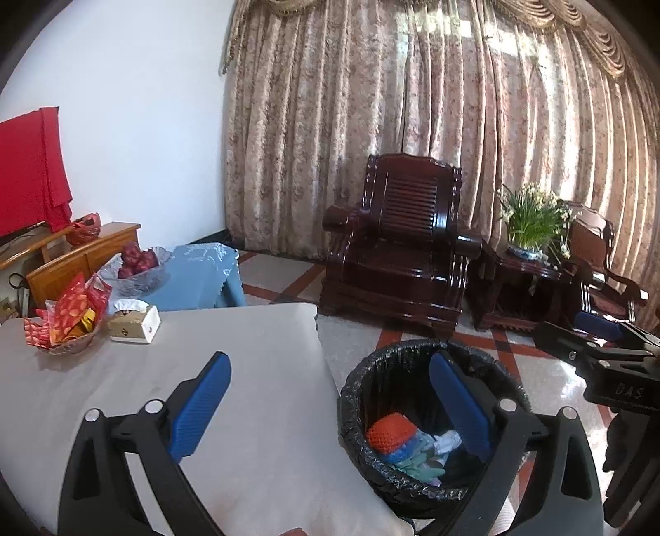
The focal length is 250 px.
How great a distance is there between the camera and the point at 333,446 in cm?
30.0

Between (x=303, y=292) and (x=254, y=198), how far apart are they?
110.1 centimetres

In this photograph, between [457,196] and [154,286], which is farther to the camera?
[457,196]

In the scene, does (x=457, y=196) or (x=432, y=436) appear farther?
(x=457, y=196)

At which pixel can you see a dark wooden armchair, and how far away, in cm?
[399, 243], 173.1 cm

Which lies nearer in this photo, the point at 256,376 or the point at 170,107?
the point at 256,376

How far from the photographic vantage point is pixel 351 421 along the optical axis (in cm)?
30.9

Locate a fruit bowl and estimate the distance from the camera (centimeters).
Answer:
(138, 266), 60.9 centimeters

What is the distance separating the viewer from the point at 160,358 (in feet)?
1.355

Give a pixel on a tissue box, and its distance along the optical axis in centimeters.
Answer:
(136,324), 42.0 centimeters

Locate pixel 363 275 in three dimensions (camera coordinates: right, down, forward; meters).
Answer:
(0.173, -0.028, 1.316)

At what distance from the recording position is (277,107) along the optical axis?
1834mm

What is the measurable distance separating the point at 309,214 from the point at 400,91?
130.6cm

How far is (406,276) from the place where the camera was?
122.6 centimetres

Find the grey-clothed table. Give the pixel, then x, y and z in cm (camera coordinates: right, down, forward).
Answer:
(248, 371), at (-14.9, 16.4, 42.2)

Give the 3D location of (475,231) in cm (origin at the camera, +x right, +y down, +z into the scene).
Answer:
(73.5, -24.9, 111.3)

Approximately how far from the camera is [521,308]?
53.90 inches

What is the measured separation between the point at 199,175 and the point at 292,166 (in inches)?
36.24

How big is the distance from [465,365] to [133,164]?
7.297ft

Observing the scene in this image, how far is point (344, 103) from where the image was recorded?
165.9cm

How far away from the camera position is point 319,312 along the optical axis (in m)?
1.497

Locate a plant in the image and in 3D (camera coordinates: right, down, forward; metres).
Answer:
[529,225], at (1.150, -0.322, 1.098)
